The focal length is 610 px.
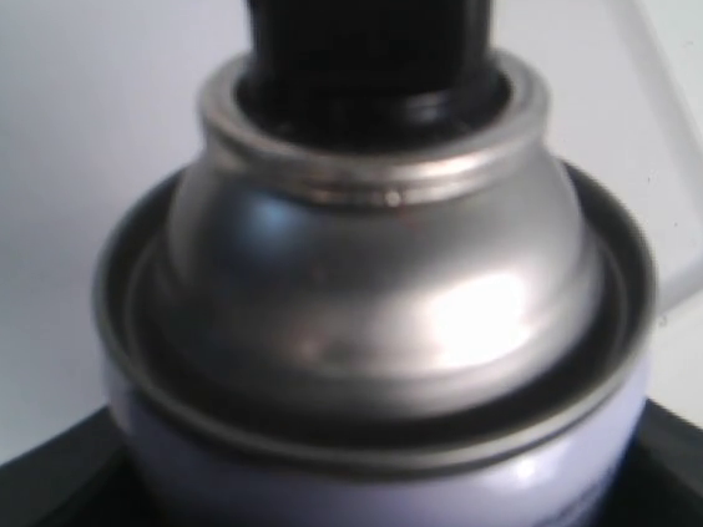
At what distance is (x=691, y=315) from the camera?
1.116 ft

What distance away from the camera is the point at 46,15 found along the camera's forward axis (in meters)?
0.224

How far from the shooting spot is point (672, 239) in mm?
344

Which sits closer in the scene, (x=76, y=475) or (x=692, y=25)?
(x=76, y=475)

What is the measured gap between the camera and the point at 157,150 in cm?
23.2

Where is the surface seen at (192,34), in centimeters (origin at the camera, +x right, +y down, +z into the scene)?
(-6.4, -9.2, 24.6)

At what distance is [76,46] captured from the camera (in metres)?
0.226

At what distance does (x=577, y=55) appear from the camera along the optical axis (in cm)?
33.9

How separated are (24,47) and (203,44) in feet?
0.209

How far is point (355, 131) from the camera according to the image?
0.224 feet

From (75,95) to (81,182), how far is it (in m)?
0.033

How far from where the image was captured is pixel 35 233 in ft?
0.688

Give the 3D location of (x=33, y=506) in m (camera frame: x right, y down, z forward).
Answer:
(-0.034, 0.026, 0.069)

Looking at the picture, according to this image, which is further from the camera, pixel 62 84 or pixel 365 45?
pixel 62 84

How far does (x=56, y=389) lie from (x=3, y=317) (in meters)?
0.029

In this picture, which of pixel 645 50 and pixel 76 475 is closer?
pixel 76 475

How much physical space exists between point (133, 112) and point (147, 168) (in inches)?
0.87

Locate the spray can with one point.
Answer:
(382, 280)
